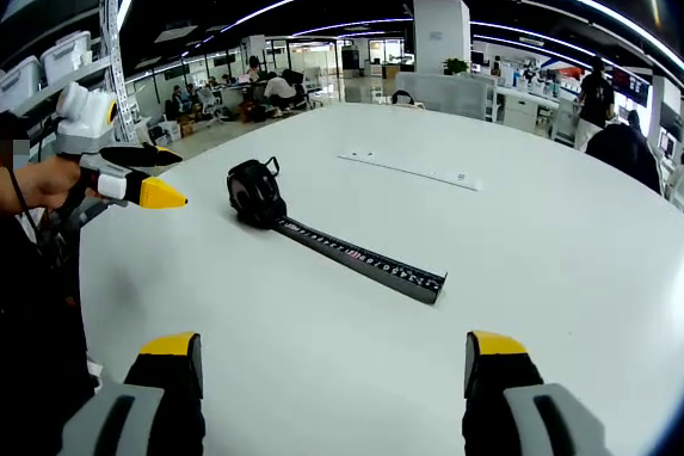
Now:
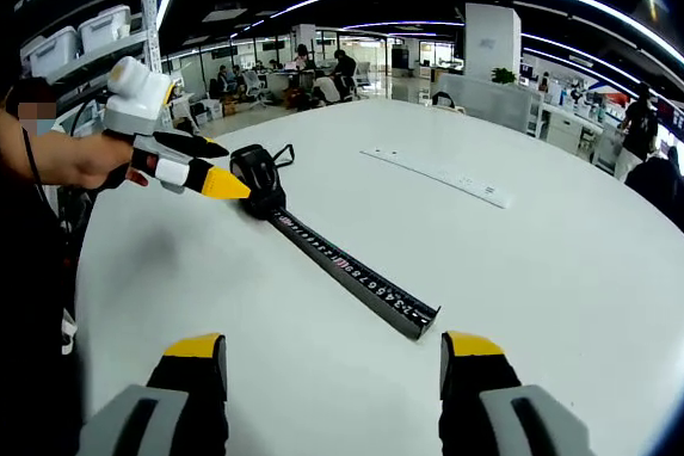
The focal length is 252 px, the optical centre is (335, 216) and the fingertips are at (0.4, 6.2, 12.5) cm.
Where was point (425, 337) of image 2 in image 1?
[439, 301]
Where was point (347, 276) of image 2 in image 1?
[363, 264]
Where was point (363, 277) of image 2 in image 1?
[376, 262]
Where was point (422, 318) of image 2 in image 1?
[434, 285]
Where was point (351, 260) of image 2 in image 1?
[362, 251]
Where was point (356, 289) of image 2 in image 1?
[372, 274]
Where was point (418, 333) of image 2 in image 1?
[434, 298]
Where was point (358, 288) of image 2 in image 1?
[374, 272]
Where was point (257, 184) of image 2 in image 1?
[260, 196]
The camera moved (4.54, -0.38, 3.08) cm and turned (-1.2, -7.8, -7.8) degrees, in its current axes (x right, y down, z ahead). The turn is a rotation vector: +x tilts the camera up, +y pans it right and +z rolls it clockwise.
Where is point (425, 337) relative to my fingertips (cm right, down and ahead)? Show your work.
Match in image 1: (439, 301)
Lens distortion: large, but it has little effect on this depth
Corrected for the turn = (439, 301) rotated by (1.2, 7.8, 7.8) degrees = (467, 317)
Parallax in x = 467 - 425 = 42 px
Pixels from centre = 467 - 335 = 132 px
Depth = (focal length * move right - pixels from centre * move ahead) / parallax = (252 * 4.54 - 132 * 3.08) / 42 = (1144.08 - 406.56) / 42 = 737.52 / 42 = 17.6 cm
Right of the camera ~ 7.1 cm
Down from the camera ~ 9.7 cm
Offset = (right, down, depth) - fingertips = (7.1, 9.7, 17.6) - (0.4, 6.2, 12.5) = (6.7, 3.5, 5.1) cm
If I closed now, would that point be between the fingertips? no
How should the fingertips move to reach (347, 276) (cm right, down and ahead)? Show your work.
Match in image 1: (363, 264)
Lens distortion: small
Corrected for the turn = (363, 264) rotated by (1.2, 7.8, 7.8) degrees = (392, 265)
Parallax in x = 392 - 347 = 45 px
Pixels from centre = 392 - 335 = 57 px
Depth = (focal length * move right - pixels from centre * move ahead) / parallax = (252 * 4.54 - 57 * 3.08) / 45 = (1144.08 - 175.56) / 45 = 968.52 / 45 = 21.5 cm
Right of the camera = (x - centre x) * depth / focal length = (347 - 335) * 21.5 / 252 = 1.0 cm
Down from the camera = (y - centre y) * depth / focal length = (276 - 216) * 21.5 / 252 = 5.1 cm
Offset = (right, down, depth) - fingertips = (1.0, 5.1, 21.5) - (0.4, 6.2, 12.5) = (0.6, -1.1, 9.0) cm
If I closed now, would that point be between the fingertips? no
